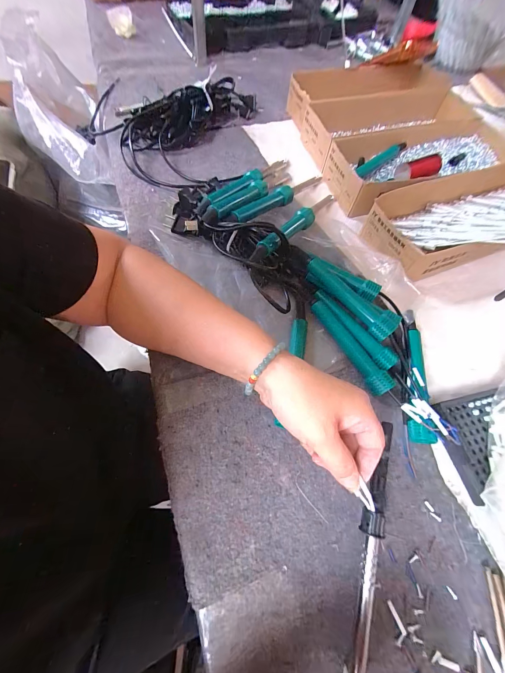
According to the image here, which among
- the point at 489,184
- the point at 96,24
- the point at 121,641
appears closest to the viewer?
the point at 121,641

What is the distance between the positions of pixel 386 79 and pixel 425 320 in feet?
1.766

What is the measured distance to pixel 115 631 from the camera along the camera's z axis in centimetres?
33.5

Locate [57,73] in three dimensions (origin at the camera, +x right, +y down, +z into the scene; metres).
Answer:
(-0.427, -0.577, 0.606)

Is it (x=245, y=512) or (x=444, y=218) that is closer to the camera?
(x=245, y=512)

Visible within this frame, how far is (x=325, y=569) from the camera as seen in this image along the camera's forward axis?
22.3 centimetres

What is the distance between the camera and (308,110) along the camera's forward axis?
449mm

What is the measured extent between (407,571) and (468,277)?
0.350 m

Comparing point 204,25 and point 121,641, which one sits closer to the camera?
point 121,641

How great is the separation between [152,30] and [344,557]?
1131mm

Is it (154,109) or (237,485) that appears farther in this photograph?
(154,109)

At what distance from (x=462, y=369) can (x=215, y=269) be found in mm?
311

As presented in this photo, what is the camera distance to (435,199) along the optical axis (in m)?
0.406

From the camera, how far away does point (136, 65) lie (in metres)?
0.577

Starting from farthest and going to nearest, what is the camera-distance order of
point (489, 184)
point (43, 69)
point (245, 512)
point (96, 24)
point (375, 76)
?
1. point (96, 24)
2. point (43, 69)
3. point (375, 76)
4. point (489, 184)
5. point (245, 512)

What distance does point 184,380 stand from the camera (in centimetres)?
28.6

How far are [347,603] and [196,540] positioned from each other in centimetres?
12.6

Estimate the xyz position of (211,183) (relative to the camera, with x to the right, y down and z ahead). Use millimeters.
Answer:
(-61, -224, 405)

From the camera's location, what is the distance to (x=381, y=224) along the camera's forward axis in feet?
1.152

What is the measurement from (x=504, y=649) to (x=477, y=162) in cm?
59.7

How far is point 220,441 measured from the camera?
0.851ft

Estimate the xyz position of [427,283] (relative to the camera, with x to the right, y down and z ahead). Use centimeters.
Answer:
(23.0, -7.0, 36.5)

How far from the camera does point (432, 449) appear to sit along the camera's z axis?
0.268 meters
